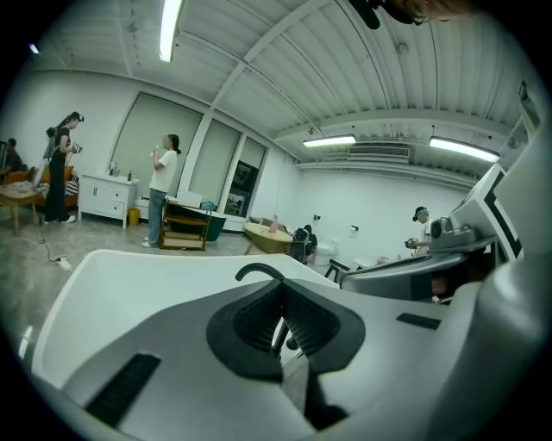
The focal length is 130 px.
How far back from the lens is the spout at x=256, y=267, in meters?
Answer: 0.342 m
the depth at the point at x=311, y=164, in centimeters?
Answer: 356.4 cm
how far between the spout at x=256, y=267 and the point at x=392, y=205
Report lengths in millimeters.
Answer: 3358 mm
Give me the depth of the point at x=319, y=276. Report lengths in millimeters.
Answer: 977 mm
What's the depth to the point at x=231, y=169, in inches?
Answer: 114.8 in
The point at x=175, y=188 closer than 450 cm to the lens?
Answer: Yes
